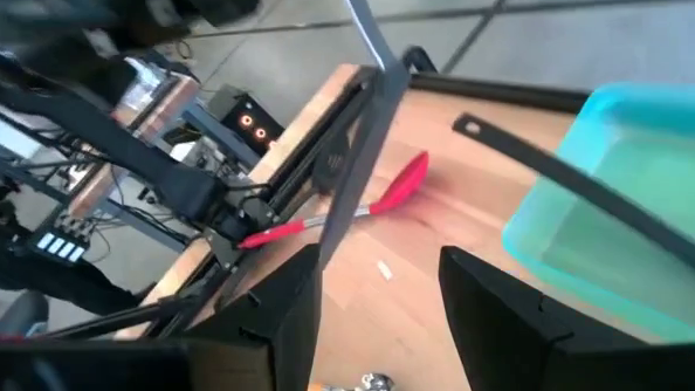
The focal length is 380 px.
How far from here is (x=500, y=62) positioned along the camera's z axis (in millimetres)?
1848

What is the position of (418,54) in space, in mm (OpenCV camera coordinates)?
(119, -237, 638)

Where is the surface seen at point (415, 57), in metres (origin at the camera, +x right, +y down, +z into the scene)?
(0.115, -0.231, 0.638)

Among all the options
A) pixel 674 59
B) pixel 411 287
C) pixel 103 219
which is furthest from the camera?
pixel 103 219

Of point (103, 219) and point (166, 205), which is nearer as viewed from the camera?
point (166, 205)

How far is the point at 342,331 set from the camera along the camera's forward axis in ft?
1.46

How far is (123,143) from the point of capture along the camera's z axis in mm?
496

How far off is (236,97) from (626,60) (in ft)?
6.36

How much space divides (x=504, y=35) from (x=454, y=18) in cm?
48.6

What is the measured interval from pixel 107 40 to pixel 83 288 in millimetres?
2185

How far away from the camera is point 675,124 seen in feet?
1.09

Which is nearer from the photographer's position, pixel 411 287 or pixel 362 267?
pixel 411 287

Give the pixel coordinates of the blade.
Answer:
(363,165)

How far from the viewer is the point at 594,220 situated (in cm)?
34.7

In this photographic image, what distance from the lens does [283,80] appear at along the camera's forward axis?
3.28 metres

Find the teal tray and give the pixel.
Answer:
(632,190)

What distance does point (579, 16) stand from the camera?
1708 mm

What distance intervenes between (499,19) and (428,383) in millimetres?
2184

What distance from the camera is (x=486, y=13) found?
2154mm
